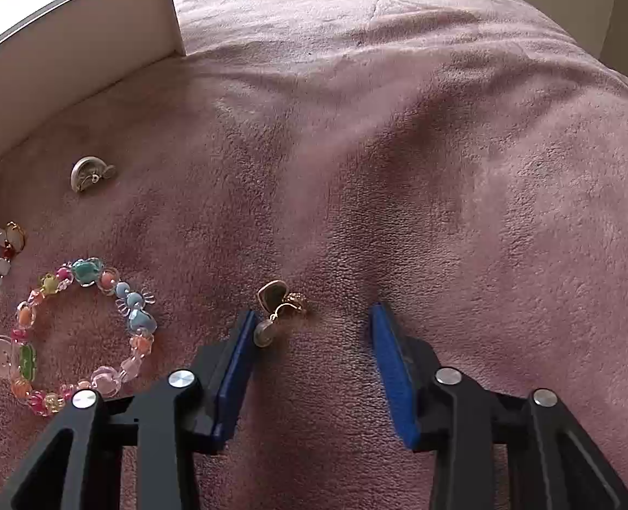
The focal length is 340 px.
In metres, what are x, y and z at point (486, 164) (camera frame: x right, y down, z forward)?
(0.082, -0.042, 0.140)

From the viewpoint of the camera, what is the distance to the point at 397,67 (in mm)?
179

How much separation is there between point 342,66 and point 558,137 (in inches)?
5.69

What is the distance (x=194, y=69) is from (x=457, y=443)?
28.8cm

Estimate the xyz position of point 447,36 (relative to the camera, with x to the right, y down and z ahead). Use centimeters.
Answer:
(9.9, -15.8, 19.3)

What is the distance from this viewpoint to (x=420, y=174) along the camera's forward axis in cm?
14.6

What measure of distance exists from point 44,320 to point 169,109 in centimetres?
15.8

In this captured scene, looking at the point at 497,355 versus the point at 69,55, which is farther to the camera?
the point at 69,55

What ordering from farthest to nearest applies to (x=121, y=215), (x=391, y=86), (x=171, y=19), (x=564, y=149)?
(x=171, y=19) → (x=391, y=86) → (x=121, y=215) → (x=564, y=149)

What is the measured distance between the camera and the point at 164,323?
0.117m

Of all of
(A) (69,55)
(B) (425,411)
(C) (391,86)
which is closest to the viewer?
(B) (425,411)

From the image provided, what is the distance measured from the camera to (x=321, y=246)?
0.438 feet

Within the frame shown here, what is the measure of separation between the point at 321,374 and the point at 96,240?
121 millimetres

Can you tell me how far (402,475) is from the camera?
85 mm

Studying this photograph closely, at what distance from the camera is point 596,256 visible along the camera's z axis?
0.311ft

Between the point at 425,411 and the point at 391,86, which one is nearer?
the point at 425,411

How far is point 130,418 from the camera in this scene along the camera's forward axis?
0.194 feet

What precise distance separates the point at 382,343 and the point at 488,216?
0.245ft

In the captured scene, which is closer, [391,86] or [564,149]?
[564,149]

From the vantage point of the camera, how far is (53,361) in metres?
0.105

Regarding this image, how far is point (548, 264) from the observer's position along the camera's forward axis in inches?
4.12

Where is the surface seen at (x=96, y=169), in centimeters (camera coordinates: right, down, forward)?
(-12.9, -4.8, 16.2)

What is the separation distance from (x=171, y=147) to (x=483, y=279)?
0.569 feet
